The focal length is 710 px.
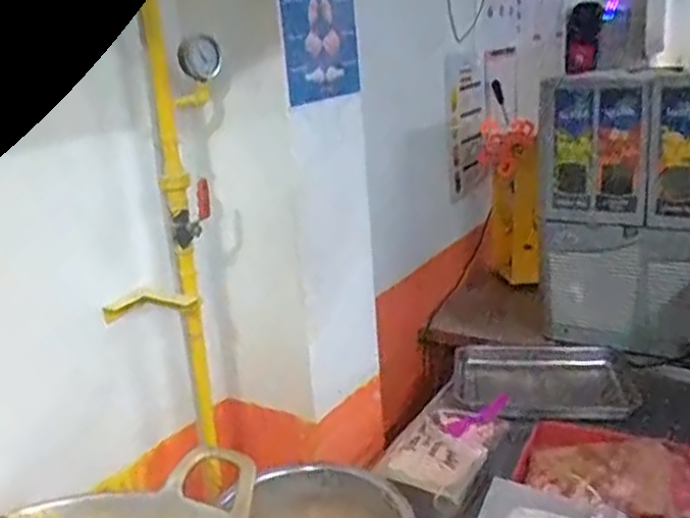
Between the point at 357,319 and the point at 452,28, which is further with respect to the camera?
the point at 452,28

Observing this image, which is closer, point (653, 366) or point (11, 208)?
point (11, 208)

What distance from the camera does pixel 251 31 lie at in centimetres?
104.1

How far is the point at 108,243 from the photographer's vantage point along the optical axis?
3.474ft

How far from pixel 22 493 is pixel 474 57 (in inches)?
55.45

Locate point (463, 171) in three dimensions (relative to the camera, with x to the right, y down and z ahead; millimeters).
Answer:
(348, -256, 2086)

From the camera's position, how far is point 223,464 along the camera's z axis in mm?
862

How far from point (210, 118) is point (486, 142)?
43.01 inches

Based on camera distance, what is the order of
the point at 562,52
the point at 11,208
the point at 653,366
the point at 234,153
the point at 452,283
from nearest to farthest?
1. the point at 11,208
2. the point at 234,153
3. the point at 653,366
4. the point at 452,283
5. the point at 562,52

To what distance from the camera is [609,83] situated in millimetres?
1536

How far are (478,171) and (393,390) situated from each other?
681 millimetres

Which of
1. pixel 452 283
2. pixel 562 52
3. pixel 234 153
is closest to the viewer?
pixel 234 153

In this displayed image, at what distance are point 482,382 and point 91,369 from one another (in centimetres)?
99.4

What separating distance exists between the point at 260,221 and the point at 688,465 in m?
0.863

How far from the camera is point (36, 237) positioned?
3.299 ft

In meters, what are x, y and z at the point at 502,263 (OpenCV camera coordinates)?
(0.522, 0.015, 2.344)

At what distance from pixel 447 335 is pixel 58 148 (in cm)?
125.4

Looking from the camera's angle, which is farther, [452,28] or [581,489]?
[452,28]

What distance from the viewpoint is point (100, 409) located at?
3.703ft

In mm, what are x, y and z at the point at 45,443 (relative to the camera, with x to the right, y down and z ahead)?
(-457, 281, 1083)

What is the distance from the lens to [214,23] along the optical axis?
1071 mm

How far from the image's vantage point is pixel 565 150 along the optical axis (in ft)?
5.250

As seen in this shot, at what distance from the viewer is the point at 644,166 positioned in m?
1.517
